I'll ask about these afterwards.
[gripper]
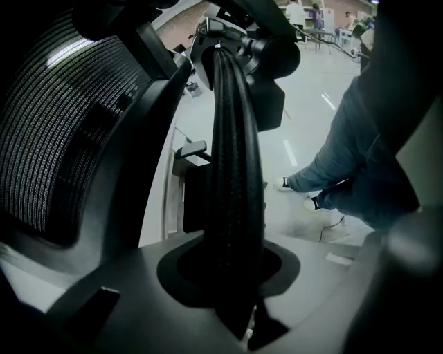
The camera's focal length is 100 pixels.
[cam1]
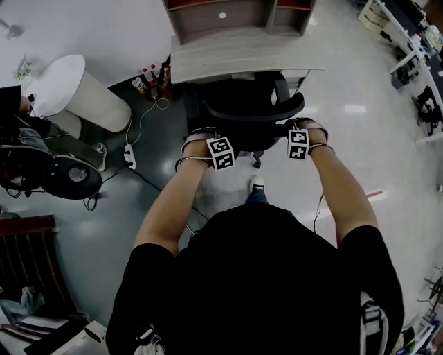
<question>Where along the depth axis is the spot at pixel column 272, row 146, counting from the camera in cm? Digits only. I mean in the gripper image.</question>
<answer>112.6</answer>
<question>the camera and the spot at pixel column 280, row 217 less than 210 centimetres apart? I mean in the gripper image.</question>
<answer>Yes.</answer>
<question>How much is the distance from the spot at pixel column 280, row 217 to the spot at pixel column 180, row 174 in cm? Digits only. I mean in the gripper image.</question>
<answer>108.6</answer>
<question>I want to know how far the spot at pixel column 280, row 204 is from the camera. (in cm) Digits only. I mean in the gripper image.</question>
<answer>92.2</answer>
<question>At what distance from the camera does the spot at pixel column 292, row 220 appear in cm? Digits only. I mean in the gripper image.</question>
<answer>83.0</answer>
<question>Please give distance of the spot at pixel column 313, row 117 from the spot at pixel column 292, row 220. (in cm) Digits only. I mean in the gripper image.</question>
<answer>126.4</answer>
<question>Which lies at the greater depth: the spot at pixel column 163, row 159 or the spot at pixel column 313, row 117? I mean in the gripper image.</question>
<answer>spot at pixel column 313, row 117</answer>
